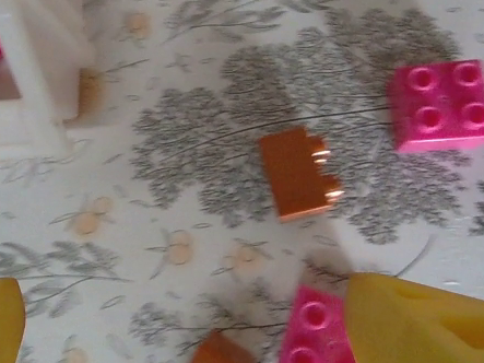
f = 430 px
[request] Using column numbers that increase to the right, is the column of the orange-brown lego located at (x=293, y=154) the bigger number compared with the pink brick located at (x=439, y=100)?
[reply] No
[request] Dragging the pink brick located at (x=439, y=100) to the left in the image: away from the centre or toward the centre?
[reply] Toward the centre
